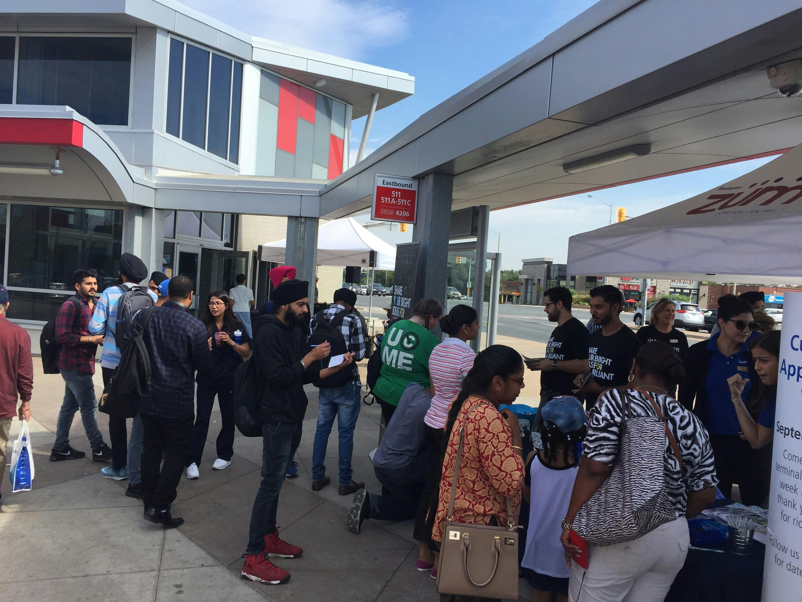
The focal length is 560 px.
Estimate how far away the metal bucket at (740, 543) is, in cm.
275.0
